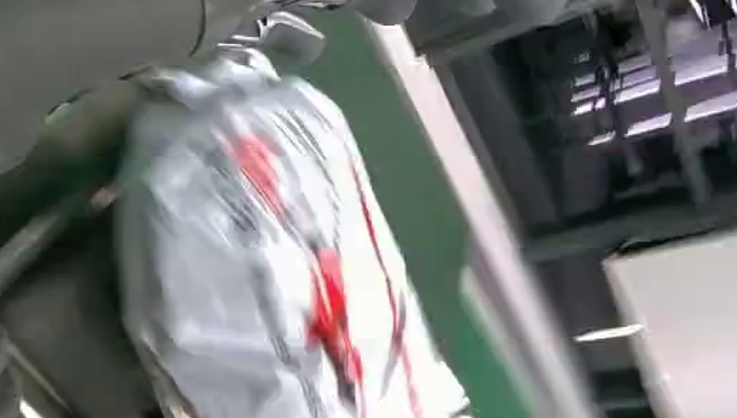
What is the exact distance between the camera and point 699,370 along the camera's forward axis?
2.42 metres

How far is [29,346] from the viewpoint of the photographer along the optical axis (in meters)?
0.17

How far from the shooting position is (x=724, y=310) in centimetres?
230.9

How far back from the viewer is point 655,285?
7.779 feet

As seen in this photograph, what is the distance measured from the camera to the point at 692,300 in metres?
2.34

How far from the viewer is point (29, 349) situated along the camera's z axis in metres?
0.17

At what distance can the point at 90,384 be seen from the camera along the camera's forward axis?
0.617ft

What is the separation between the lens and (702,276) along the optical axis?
7.529ft

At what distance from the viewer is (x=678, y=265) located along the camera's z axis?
7.599 feet
